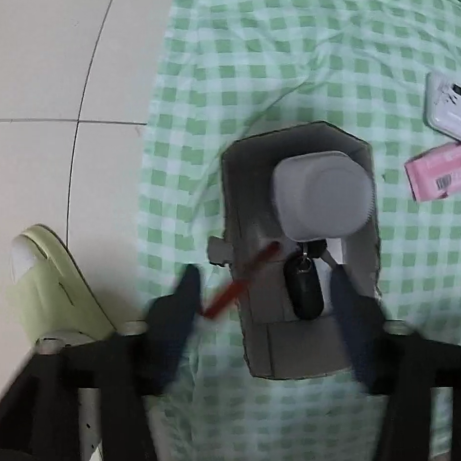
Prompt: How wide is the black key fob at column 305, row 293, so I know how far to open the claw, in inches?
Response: Best guess: 1.3 inches.

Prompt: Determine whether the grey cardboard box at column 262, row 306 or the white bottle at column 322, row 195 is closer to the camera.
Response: The white bottle, by the look of it.

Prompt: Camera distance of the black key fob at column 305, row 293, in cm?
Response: Its depth is about 27.0 centimeters.

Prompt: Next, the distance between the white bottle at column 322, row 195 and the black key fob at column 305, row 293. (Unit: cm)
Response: It comes to 15.7 centimeters.

